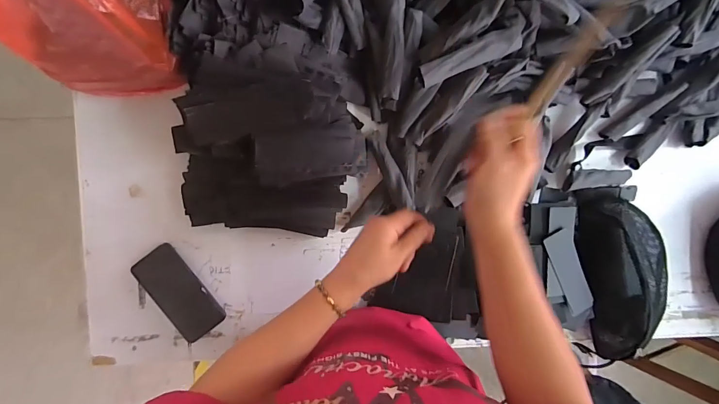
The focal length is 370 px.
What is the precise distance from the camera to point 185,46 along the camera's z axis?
1.684 ft

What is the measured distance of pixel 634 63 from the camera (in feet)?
1.94

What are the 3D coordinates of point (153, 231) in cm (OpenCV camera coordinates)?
(-35.2, 5.0, 62.7)

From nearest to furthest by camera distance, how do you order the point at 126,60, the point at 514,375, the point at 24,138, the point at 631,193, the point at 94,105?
the point at 514,375 → the point at 126,60 → the point at 94,105 → the point at 631,193 → the point at 24,138

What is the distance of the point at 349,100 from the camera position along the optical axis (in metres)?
0.62

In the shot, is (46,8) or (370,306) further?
(370,306)

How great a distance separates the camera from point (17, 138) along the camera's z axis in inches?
62.87

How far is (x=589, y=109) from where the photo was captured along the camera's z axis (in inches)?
25.04

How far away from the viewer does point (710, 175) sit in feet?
2.52

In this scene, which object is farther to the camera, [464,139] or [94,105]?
[94,105]

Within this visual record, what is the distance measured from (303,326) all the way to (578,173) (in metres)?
0.52

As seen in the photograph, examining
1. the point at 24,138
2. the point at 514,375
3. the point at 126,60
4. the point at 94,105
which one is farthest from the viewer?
the point at 24,138

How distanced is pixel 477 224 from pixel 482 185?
4.7cm

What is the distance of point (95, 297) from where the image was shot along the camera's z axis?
619 millimetres

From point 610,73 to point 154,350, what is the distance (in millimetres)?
912

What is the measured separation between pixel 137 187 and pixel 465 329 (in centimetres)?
63.6

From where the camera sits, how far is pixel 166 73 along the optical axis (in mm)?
514

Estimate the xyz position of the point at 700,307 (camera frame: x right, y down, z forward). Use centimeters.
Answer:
(66.4, 20.6, 71.3)

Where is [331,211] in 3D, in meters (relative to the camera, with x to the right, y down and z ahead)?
(-0.049, 0.016, 0.629)

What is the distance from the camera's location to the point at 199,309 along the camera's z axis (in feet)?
2.06

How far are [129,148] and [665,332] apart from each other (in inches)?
42.11

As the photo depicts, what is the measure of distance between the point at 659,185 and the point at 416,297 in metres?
0.69

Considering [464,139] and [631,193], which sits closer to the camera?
[464,139]
